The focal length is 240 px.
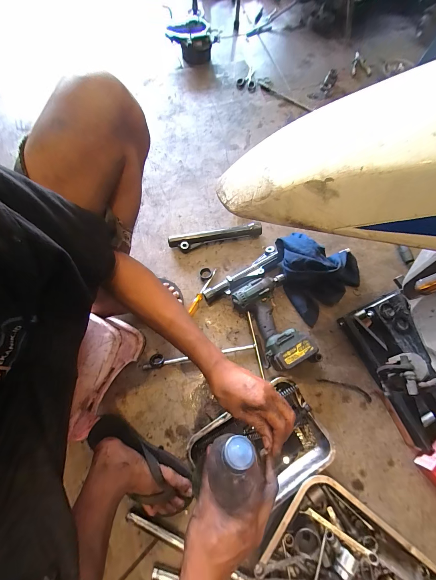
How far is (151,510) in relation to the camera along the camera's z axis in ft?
1.723

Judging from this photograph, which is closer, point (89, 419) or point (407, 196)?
point (407, 196)

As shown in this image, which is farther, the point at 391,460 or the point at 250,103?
the point at 250,103

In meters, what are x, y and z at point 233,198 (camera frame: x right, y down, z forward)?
(0.012, -0.074, 0.195)

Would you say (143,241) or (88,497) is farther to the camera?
(143,241)

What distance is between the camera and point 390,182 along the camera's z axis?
13.5 cm

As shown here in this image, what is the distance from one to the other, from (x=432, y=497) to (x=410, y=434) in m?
0.147

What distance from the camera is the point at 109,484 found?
434 mm

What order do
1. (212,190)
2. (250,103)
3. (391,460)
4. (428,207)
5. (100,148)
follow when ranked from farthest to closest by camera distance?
1. (250,103)
2. (212,190)
3. (391,460)
4. (100,148)
5. (428,207)

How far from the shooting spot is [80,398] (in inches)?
19.81

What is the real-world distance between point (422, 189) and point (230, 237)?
0.649 metres

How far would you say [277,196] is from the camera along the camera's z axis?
16.9 centimetres

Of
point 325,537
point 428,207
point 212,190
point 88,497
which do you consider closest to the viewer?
point 428,207

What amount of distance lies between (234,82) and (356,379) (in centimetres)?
111.2

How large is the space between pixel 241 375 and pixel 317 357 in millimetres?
361

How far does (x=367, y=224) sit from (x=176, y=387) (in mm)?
605

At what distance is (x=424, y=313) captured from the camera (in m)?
0.509

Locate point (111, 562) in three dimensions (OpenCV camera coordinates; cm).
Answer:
(-23.3, 59.7, 53.0)

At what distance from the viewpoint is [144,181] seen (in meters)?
0.859

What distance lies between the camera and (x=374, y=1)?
3.405 ft

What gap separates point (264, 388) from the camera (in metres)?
0.324

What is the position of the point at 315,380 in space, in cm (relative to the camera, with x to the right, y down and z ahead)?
(26.3, 24.4, 65.6)

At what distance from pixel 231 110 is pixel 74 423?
1.073 meters
